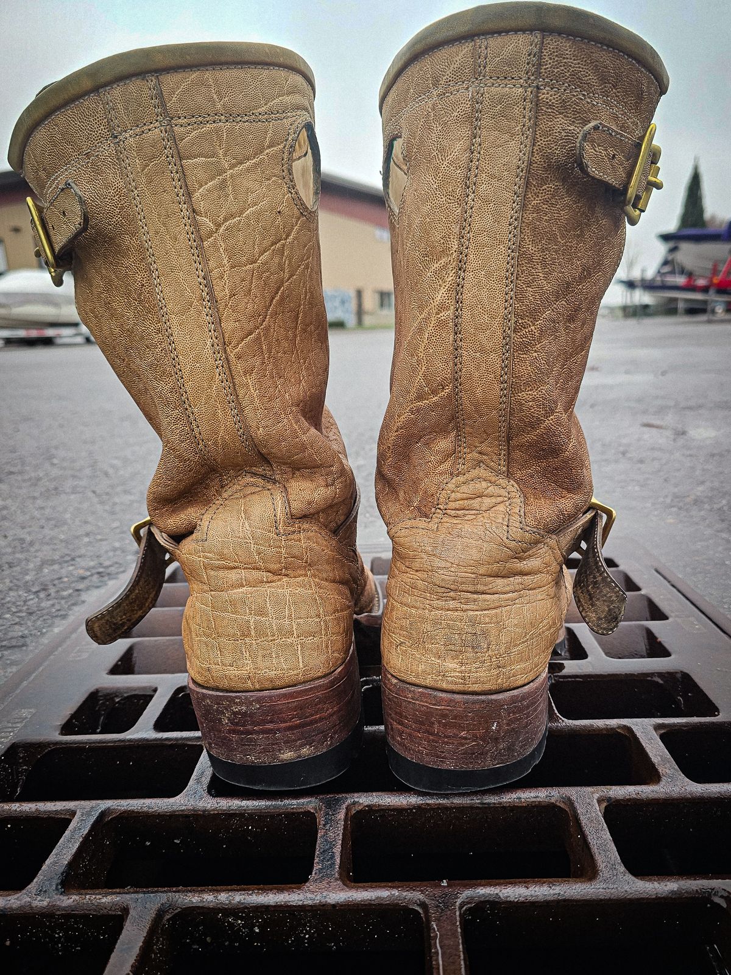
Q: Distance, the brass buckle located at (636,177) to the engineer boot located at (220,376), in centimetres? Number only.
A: 16.7
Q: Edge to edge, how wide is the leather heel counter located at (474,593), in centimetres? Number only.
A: 7.0
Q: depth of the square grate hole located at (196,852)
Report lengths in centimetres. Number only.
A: 32.7
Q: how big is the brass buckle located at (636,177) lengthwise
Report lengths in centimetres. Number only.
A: 3.8
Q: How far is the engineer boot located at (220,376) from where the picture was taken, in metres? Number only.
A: 0.322
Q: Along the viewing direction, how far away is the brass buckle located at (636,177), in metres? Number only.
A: 0.301
